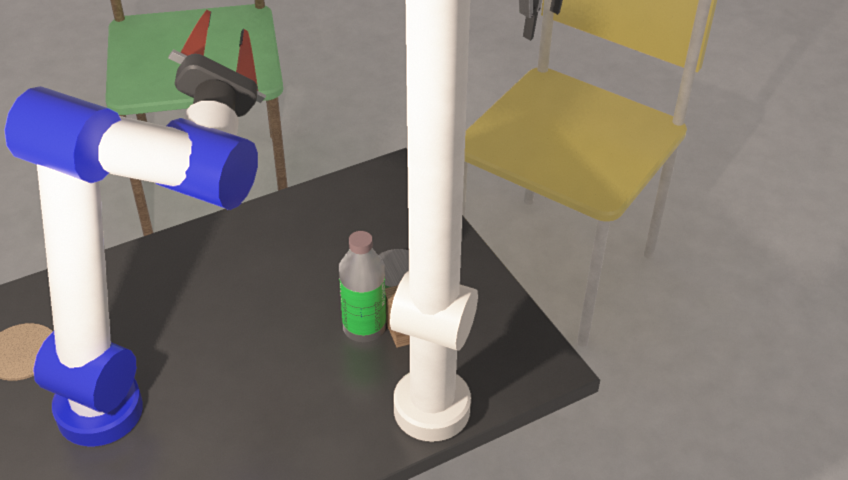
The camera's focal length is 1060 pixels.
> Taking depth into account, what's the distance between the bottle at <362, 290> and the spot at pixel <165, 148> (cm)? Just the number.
35
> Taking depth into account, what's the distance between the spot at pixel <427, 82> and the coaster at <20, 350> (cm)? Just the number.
78
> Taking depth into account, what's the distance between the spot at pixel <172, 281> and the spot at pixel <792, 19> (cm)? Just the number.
290
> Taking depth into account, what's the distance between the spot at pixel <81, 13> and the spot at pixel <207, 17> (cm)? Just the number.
263
